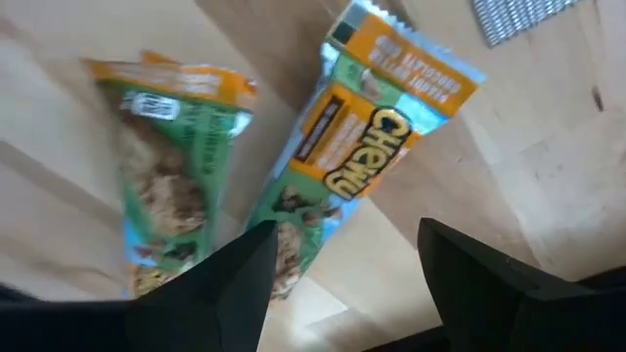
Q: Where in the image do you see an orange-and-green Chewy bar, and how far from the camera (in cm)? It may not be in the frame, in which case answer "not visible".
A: column 367, row 156, 10.0cm
